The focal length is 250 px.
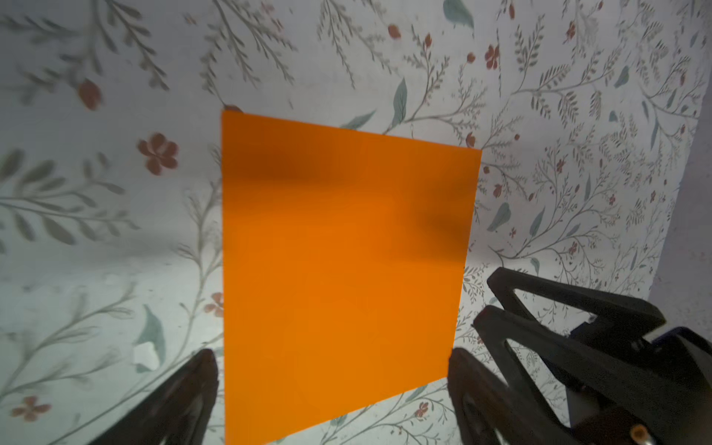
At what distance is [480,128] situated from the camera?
20.0cm

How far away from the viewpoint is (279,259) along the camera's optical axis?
0.151 m

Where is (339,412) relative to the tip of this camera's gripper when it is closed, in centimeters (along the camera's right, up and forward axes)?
(0.5, -8.6, 9.6)

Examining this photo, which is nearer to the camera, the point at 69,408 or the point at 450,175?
the point at 69,408

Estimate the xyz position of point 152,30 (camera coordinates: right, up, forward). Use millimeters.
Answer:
(-80, 78, 110)

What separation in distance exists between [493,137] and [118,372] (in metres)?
0.291

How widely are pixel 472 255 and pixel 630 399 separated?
13.2cm

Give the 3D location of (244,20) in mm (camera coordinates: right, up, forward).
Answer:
(-44, 92, 123)

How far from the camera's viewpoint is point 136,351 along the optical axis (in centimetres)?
12.8

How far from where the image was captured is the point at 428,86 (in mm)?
173

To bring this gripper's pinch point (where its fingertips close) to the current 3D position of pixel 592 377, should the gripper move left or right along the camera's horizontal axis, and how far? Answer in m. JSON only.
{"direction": "right", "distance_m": 0.110}

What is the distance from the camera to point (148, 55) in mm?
110

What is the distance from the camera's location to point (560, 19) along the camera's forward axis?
218mm

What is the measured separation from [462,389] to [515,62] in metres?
0.237

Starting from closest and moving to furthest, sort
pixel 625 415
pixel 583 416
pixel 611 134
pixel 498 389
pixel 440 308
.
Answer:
pixel 498 389 → pixel 625 415 → pixel 583 416 → pixel 440 308 → pixel 611 134

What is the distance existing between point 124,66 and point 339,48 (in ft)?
0.344

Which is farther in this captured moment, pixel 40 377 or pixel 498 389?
pixel 40 377

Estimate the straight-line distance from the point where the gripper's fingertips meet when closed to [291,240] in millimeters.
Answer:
74

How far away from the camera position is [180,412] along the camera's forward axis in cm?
7.3

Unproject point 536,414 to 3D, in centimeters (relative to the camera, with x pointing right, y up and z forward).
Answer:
(5.0, -4.5, 6.2)

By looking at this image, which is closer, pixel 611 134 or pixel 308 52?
pixel 308 52

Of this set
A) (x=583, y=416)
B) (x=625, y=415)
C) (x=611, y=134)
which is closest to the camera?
(x=625, y=415)

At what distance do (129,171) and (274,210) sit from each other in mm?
68

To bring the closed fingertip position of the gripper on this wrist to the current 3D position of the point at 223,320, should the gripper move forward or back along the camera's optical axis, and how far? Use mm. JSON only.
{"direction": "forward", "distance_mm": 49}

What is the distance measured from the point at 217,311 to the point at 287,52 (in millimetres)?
138

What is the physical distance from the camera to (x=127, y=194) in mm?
116

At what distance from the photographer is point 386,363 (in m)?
0.202
